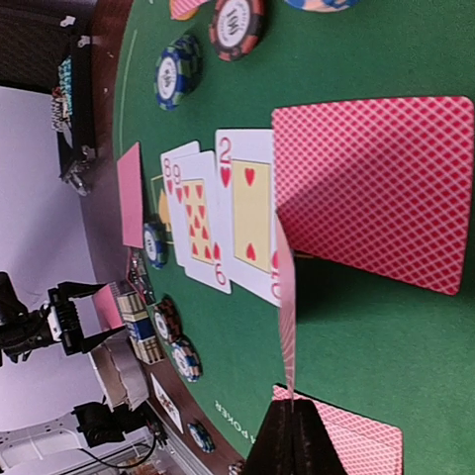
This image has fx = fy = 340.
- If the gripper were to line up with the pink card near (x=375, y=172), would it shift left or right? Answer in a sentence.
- Relative to my fingers, the pink card near (x=375, y=172) is on my right.
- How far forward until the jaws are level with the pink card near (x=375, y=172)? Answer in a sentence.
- In the gripper's forward direction, the gap from the tips to the pink card near (x=375, y=172) measures 5.0 centimetres.
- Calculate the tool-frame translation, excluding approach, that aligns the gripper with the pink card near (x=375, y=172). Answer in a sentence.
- To center the pink card near (x=375, y=172) on the tool axis, the gripper moves 2.9 centimetres right and 6.1 centimetres up.
